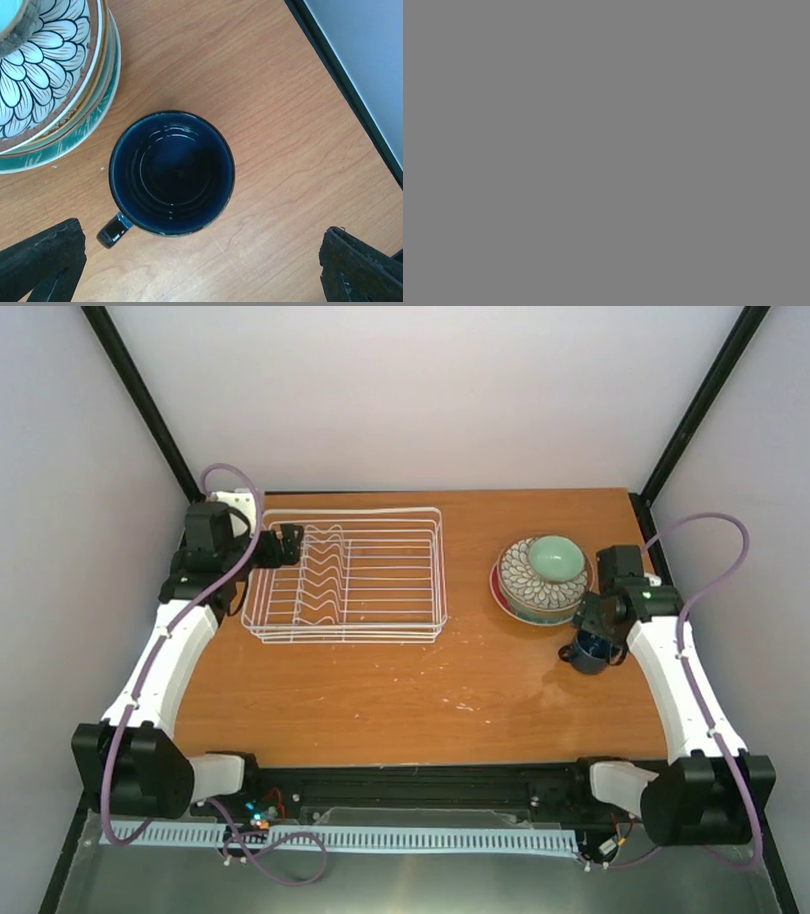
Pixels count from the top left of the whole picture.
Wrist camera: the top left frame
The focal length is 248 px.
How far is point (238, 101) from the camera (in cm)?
26.6
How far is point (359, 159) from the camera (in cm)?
27.4
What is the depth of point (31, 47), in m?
0.207
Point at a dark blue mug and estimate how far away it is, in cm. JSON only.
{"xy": [171, 173], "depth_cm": 25.3}
